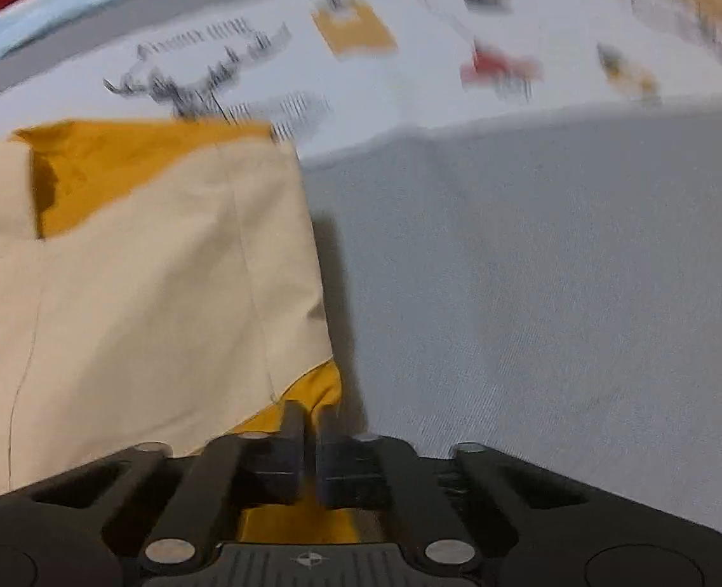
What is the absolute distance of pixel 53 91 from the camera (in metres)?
0.407

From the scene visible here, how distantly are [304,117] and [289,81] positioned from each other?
0.055 metres

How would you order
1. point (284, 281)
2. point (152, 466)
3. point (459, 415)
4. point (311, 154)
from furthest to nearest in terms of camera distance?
point (311, 154)
point (459, 415)
point (284, 281)
point (152, 466)

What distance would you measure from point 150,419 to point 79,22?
0.651 metres

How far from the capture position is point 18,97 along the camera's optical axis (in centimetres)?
41.5

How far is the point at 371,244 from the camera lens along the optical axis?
0.270 metres

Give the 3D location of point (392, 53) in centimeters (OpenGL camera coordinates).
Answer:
(3.2, 21.1, -38.1)

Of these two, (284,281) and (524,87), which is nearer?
(284,281)

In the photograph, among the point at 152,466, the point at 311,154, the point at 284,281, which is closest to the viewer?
the point at 152,466

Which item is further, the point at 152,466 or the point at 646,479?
the point at 646,479

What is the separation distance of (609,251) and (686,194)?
106 millimetres

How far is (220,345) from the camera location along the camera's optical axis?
176mm

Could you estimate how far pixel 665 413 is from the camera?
8.24 inches

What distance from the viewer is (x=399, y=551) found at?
0.061 meters

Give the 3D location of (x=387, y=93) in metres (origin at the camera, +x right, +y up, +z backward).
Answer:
(0.023, 0.155, -0.347)

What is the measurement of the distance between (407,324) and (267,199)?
94 millimetres

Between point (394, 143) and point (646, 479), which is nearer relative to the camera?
point (646, 479)

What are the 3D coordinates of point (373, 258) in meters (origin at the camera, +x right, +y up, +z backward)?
(0.007, 0.020, -0.265)

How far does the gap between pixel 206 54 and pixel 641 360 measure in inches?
17.28

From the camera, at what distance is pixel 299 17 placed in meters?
0.430

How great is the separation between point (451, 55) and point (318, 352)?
323 mm

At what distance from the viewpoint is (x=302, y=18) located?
42.8cm

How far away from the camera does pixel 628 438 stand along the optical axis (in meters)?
0.204
